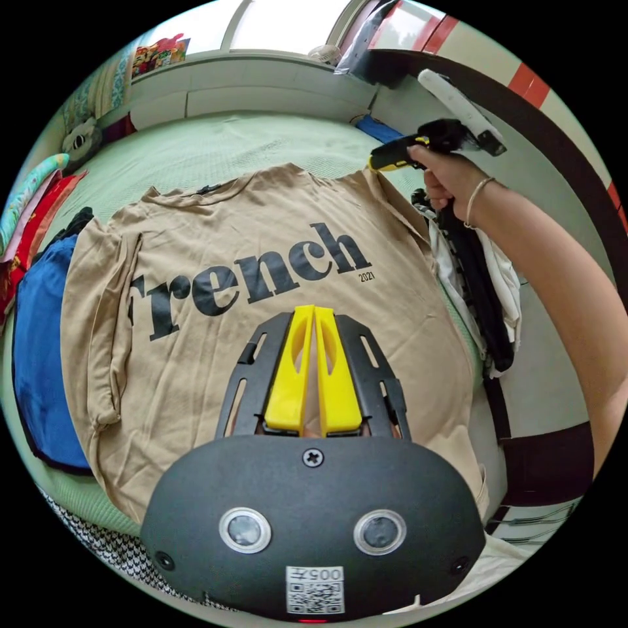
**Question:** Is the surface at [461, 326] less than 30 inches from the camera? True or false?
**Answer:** True

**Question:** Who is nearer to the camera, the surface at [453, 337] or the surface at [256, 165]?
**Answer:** The surface at [453, 337]

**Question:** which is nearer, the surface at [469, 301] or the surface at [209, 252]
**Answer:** The surface at [209, 252]

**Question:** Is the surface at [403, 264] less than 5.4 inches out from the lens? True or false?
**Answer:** False

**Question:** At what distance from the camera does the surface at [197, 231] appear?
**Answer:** 9.1 inches

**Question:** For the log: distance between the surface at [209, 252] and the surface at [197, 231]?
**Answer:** 2.2 inches

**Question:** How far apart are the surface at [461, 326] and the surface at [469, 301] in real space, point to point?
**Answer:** 2.2 inches

